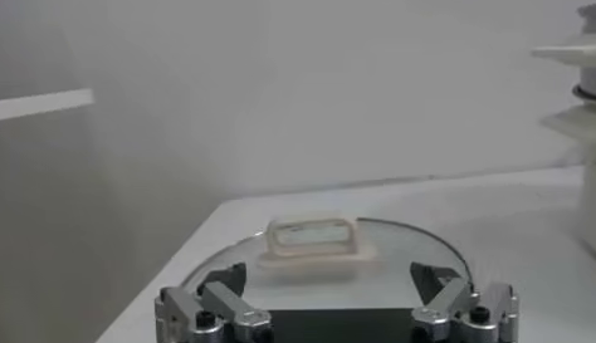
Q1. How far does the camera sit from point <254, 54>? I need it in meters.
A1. 0.654 meters

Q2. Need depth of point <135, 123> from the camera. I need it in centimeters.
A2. 72.0 centimeters

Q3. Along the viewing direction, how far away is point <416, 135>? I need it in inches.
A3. 25.5 inches

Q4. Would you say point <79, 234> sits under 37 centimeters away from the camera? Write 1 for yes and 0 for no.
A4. 0

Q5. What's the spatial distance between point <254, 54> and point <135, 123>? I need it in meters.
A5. 0.245 meters

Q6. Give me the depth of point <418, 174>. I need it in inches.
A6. 26.2 inches

